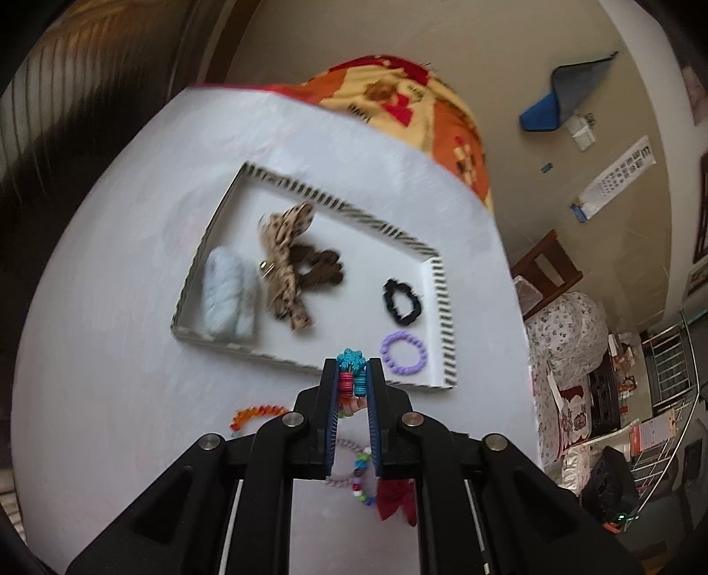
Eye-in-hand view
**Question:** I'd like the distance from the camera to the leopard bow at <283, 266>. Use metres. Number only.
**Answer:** 0.279

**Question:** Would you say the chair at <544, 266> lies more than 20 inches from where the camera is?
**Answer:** yes

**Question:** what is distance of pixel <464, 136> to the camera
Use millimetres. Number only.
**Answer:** 585

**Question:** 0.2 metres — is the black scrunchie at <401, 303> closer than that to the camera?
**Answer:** no

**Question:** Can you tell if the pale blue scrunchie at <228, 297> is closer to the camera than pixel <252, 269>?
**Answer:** yes

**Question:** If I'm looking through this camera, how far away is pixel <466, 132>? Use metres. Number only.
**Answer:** 0.590

